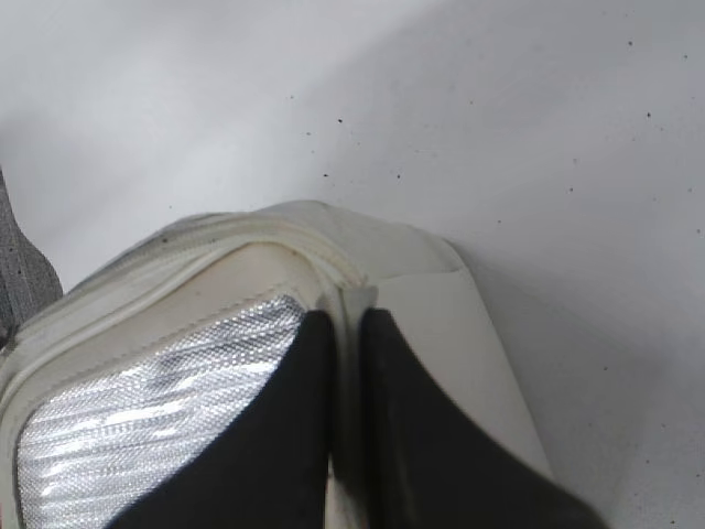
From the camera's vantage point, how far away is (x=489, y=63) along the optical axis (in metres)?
0.239

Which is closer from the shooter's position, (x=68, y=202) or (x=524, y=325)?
(x=524, y=325)

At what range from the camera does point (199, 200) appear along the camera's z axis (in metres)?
0.304

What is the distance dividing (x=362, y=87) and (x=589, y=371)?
0.536 ft

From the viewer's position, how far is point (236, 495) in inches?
2.39

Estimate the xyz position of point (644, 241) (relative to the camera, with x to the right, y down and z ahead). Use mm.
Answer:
(114, -1, 213)

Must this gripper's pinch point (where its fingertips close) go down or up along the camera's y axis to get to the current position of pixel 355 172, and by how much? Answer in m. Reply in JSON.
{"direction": "up", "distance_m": 0.061}

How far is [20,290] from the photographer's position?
0.356 meters

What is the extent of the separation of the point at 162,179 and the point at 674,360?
0.885 ft

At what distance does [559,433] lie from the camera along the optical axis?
225mm

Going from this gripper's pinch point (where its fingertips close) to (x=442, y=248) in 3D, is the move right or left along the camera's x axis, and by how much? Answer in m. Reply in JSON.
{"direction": "right", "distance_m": 0.040}

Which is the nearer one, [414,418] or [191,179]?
[414,418]

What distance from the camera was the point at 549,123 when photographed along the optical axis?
0.229m

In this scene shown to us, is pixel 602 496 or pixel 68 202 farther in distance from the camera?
pixel 68 202

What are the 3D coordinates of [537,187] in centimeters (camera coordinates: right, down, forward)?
(7.7, -2.4, 23.0)

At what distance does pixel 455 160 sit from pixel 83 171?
0.236 metres

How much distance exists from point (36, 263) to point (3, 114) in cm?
10.9

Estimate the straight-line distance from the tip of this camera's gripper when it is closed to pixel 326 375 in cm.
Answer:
2.8

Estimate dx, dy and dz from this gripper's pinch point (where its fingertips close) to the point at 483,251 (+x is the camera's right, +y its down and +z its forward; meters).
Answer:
(0.058, -0.022, 0.118)

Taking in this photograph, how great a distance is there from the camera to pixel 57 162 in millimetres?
350

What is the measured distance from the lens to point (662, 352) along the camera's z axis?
211 millimetres

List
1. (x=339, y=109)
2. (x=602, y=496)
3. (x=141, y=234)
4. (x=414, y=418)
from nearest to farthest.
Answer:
(x=414, y=418)
(x=602, y=496)
(x=339, y=109)
(x=141, y=234)

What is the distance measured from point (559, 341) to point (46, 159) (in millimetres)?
328

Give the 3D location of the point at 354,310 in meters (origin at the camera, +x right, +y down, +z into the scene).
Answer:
(0.000, 0.014, 0.114)

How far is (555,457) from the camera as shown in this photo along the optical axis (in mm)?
226

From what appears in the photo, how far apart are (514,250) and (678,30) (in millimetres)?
105

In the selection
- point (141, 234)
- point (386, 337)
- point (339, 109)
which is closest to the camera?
point (386, 337)
